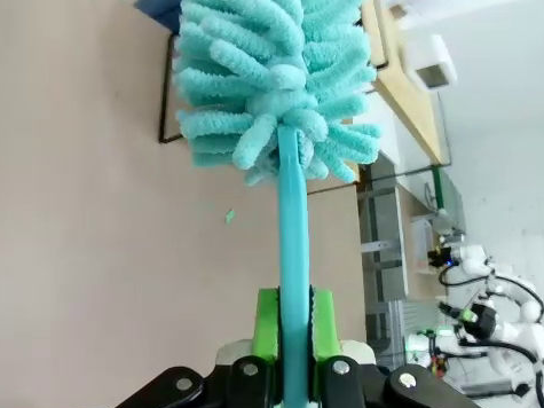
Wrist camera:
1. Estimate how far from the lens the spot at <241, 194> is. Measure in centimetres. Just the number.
78.1
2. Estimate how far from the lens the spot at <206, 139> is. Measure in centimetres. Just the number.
15.5
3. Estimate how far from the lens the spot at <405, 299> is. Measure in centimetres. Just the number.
196.8
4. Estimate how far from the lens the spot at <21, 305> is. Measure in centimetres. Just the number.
39.5
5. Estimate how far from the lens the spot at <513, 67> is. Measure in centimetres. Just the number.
251.4
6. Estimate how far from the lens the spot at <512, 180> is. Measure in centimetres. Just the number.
325.3
